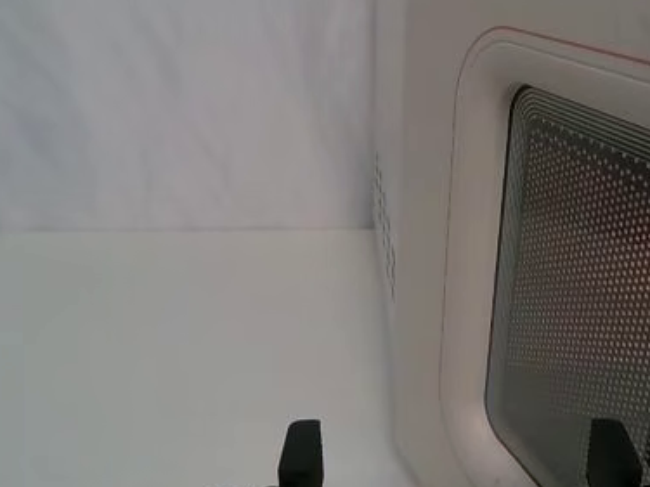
Find the depth of the spot at pixel [285, 286]. In cm, please. Answer in a sentence. Answer: The z-distance from the camera to the spot at pixel [285, 286] is 48.2 cm.
What's the z-distance of the spot at pixel [330, 45] from the camera? In cm, please. Answer in a sentence. Answer: By my estimate, the spot at pixel [330, 45] is 51.6 cm from the camera.
Depth of the spot at pixel [260, 123] from the viewer? In cm, please. Answer in a sentence. Answer: The camera sees the spot at pixel [260, 123] at a depth of 54.3 cm.
In the actual world, the spot at pixel [155, 52] is how far from the spot at pixel [162, 18]? In cm, please. Answer in a sentence. Answer: Between the spot at pixel [155, 52] and the spot at pixel [162, 18], the distance is 2.6 cm.
Am I right that the spot at pixel [162, 18] is closer to the camera than the spot at pixel [101, 411], or not? (yes/no) Answer: no
Let me check the distance from the spot at pixel [260, 123] to the spot at pixel [101, 411]. In cm, please. Answer in a sentence. Answer: Measured in 3D, the distance from the spot at pixel [260, 123] to the spot at pixel [101, 411] is 26.0 cm.
